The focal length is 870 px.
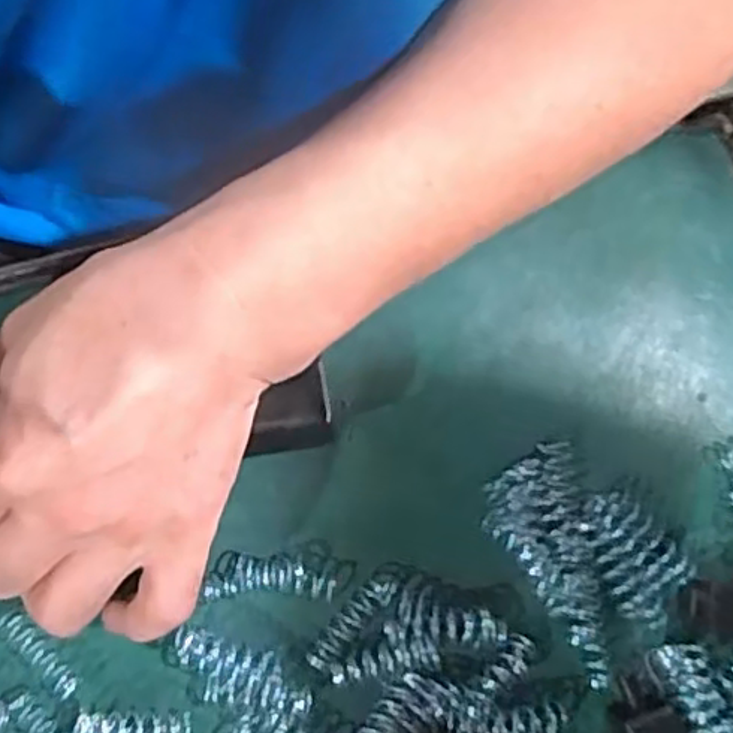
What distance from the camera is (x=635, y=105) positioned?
0.27m

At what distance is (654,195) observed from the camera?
375 mm

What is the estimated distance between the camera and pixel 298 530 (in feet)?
1.09

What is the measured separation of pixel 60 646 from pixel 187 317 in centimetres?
14.9

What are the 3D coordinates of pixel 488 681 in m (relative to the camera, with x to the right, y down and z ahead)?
(0.041, 0.112, 0.327)

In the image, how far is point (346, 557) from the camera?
0.33 meters

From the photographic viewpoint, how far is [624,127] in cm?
27.3

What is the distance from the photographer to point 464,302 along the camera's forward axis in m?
0.36

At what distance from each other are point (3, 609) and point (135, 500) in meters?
0.10

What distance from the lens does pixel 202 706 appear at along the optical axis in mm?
316

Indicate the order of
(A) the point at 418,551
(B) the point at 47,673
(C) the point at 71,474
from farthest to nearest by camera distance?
(A) the point at 418,551 > (B) the point at 47,673 > (C) the point at 71,474

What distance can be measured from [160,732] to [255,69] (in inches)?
9.27

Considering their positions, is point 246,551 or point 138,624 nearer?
point 138,624

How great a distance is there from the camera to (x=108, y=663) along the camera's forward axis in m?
0.31

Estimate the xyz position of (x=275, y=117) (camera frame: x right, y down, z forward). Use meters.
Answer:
(-0.033, -0.090, 0.315)

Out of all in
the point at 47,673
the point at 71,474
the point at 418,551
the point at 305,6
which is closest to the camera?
the point at 71,474

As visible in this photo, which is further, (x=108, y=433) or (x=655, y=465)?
(x=655, y=465)

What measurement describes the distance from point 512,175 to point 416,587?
15.6 centimetres

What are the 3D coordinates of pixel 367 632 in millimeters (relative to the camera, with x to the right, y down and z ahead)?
(-1, 97, 327)

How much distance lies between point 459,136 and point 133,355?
0.11m

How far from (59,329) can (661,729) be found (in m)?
0.24

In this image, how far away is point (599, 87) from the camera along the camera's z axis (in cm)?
26.4
